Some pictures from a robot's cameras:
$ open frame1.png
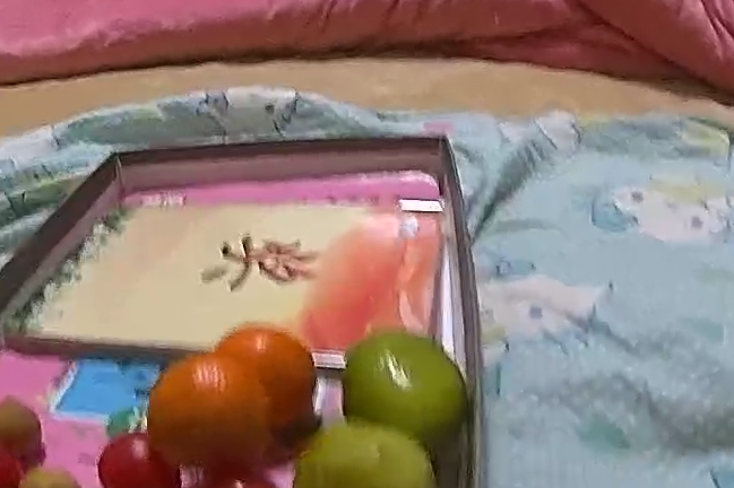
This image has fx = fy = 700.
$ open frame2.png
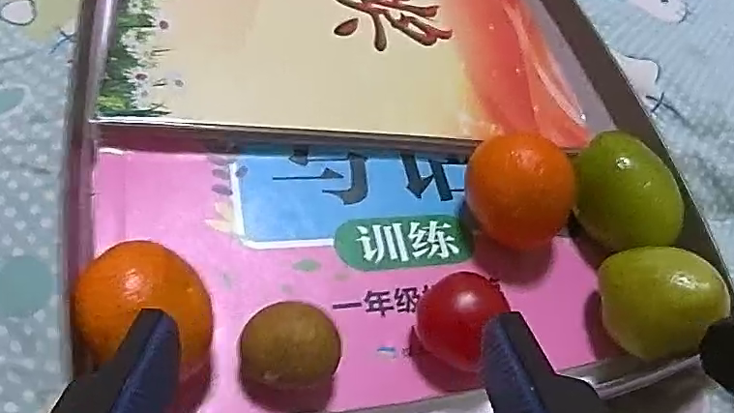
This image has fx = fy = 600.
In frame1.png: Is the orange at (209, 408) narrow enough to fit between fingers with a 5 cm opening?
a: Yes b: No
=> a
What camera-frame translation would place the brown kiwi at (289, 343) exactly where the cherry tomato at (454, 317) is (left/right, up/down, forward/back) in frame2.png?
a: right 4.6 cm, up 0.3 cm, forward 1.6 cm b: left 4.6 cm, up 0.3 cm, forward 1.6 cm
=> a
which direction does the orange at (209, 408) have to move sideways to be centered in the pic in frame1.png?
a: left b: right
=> b
